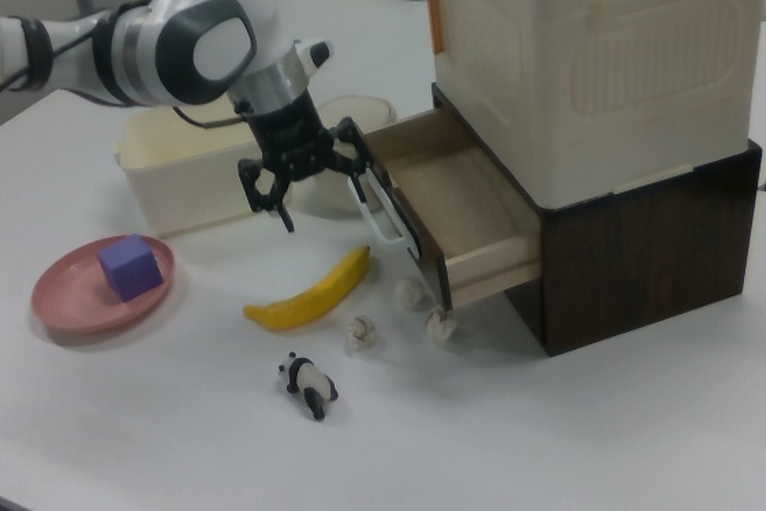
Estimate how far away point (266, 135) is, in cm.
88.0
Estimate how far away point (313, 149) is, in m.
0.92
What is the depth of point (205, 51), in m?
0.74
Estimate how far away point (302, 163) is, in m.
0.93
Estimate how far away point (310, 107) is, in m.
0.89
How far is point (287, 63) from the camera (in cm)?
84.4
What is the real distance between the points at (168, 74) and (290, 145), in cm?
18.4
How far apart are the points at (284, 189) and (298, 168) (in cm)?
2.8
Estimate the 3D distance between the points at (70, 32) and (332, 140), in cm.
29.4
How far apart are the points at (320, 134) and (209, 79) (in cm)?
19.2
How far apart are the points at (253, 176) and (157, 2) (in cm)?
24.1
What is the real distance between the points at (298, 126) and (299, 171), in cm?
7.2
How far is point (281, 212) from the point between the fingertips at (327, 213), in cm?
5.7
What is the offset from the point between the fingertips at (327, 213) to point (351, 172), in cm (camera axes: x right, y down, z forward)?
3.0, -4.8, -3.5
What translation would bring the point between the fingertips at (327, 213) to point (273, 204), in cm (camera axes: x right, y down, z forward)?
-5.8, -1.2, -3.7
